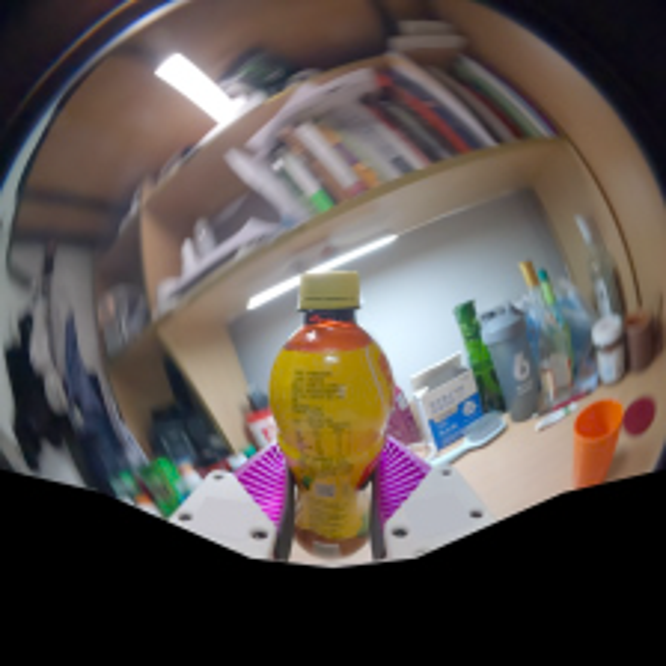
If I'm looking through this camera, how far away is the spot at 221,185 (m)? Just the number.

0.608

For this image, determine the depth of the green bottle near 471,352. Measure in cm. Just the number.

48.5

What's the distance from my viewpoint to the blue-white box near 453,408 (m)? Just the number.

0.455

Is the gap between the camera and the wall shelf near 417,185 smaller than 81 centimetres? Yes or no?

yes

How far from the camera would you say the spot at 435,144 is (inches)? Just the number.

13.8

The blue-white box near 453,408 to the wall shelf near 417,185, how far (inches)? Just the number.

16.0

